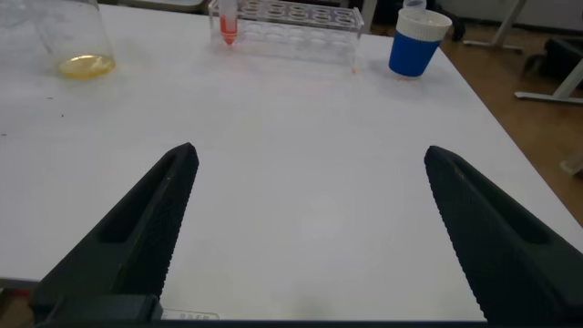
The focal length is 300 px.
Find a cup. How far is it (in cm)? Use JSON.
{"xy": [422, 28], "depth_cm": 43.0}
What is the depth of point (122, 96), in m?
0.388
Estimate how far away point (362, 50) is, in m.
0.568
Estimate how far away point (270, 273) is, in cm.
23.3
